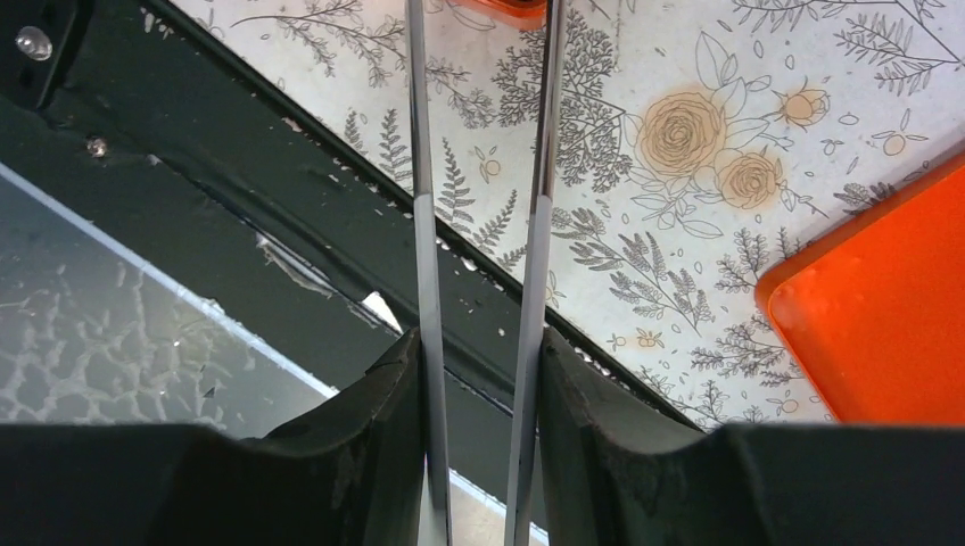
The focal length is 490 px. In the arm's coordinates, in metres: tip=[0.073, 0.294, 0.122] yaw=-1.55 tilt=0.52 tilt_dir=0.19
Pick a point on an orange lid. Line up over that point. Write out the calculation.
Orange lid: at (863, 298)
Where the gripper would land: (508, 234)
Gap right in the picture ≈ 0.183 m
Gap up in the picture ≈ -0.030 m
Picture right, in the arm's axes = (cos(yaw), sin(yaw)) = (cos(-1.55), sin(-1.55)) = (0.021, -1.000)
Picture up, in the arm's axes = (-sin(yaw), cos(yaw)) = (1.000, 0.021)
Move = gap right × picture right + gap up × picture up = 0.183 × (0.021, -1.000) + (-0.030) × (1.000, 0.021) = (-0.026, -0.184) m
Target = tip + move = (0.073, 0.294) + (-0.026, -0.184) = (0.047, 0.110) m
Distance to move = √((-0.026)² + (-0.184)²) = 0.186 m
Lined up already (within 0.02 m)? 0.186 ≥ 0.02, so no
